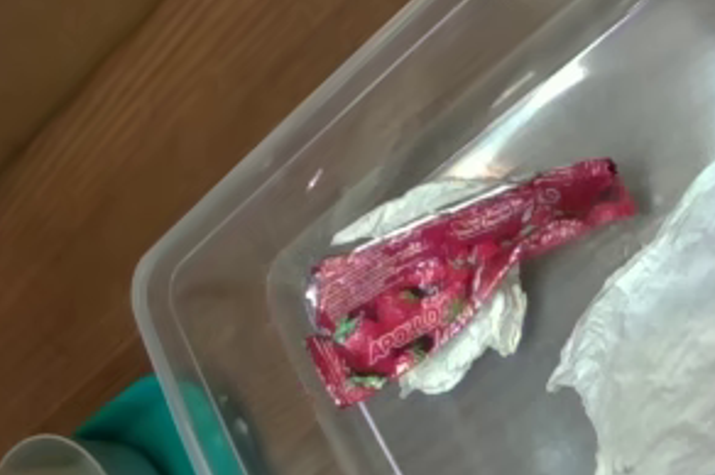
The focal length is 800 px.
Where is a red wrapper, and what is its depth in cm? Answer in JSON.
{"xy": [400, 292], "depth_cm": 31.5}
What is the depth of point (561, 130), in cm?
33.2
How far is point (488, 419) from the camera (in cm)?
33.9
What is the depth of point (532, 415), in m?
0.329
